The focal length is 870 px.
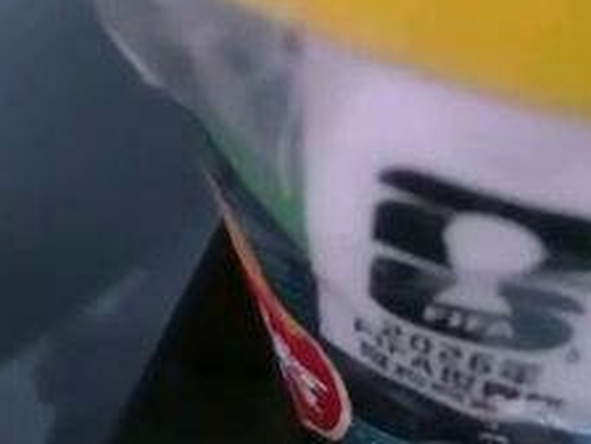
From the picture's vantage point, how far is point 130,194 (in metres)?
0.279

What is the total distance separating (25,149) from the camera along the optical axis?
28.7cm

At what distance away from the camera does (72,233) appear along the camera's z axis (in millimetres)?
273

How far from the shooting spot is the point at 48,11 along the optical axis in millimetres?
315

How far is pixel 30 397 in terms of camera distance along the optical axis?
24.9 centimetres

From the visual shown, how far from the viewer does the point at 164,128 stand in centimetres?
29.2

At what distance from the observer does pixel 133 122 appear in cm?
29.2

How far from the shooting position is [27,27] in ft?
1.022
